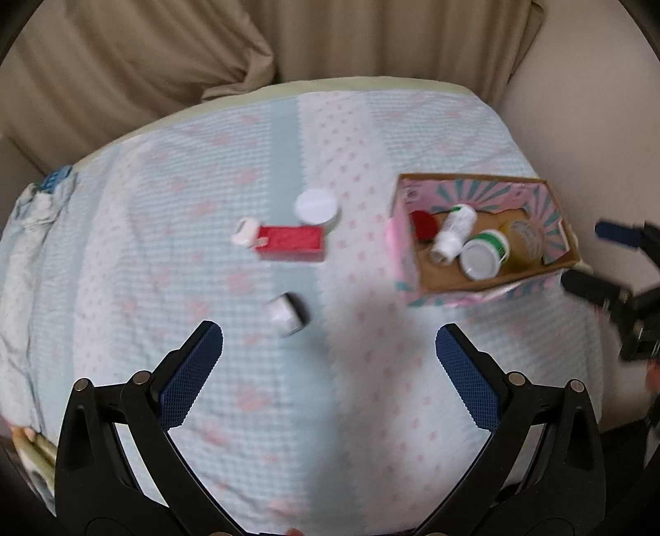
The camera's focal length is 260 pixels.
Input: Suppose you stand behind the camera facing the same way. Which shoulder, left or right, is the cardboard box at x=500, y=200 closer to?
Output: Right
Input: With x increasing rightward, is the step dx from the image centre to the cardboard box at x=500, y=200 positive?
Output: Yes
